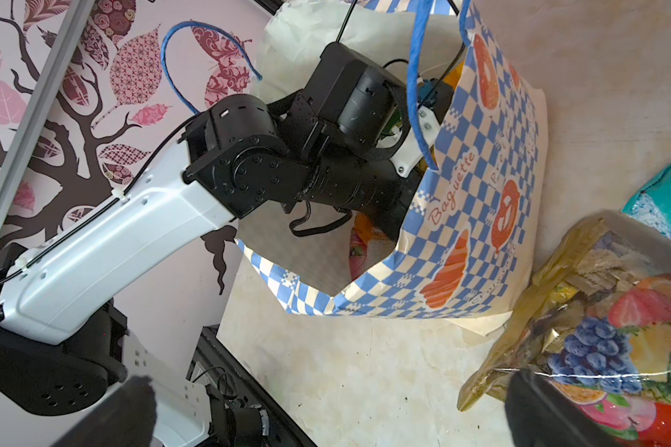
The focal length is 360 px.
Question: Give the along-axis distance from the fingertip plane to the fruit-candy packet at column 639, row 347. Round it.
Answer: about 0.11m

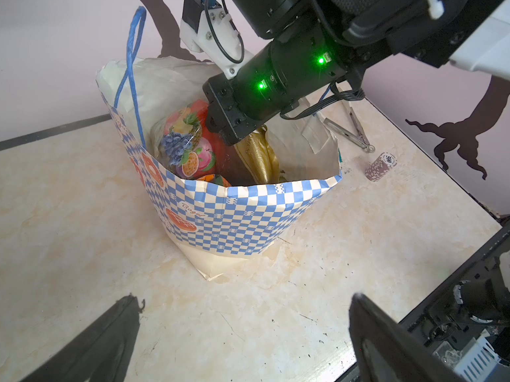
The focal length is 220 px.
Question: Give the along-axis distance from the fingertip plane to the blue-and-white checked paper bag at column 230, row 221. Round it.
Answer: about 0.15m

